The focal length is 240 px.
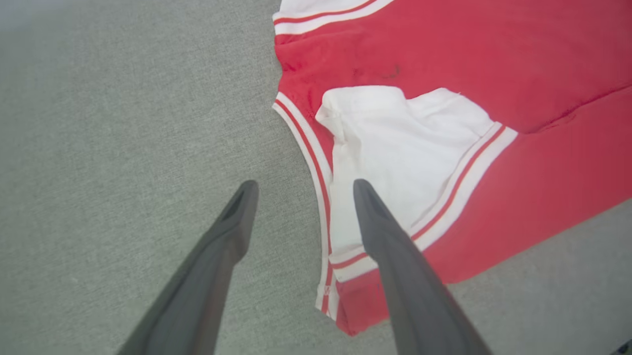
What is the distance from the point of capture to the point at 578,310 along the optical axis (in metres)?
0.183

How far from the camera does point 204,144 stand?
7.32 inches

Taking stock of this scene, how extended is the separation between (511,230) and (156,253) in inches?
10.21

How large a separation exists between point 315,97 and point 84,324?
23.6 cm

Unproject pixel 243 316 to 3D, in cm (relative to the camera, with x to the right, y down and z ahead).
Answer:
(-5.0, 10.1, 16.2)

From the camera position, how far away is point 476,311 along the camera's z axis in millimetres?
174

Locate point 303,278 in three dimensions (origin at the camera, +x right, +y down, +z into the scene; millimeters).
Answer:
(-9, 77, 168)

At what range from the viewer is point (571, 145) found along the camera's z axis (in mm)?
190

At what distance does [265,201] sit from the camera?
17.7 cm

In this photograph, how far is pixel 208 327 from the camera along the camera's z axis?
0.064 meters

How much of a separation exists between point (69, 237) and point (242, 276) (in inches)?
5.31

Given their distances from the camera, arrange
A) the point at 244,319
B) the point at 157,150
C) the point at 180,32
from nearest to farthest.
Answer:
the point at 244,319
the point at 157,150
the point at 180,32

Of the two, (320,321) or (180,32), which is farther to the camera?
(180,32)

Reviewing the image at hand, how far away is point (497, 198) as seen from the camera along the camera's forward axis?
0.178m

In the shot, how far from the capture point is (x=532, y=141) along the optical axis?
188mm

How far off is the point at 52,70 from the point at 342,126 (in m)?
0.272

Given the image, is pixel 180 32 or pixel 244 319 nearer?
pixel 244 319

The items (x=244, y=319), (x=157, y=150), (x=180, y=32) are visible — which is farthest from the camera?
(x=180, y=32)

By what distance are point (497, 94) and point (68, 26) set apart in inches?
16.17

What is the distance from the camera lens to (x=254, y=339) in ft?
0.525

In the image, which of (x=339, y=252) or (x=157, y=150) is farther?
(x=157, y=150)

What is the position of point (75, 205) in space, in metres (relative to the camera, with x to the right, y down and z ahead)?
(-0.183, 0.028, 0.175)

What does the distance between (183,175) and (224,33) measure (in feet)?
0.436
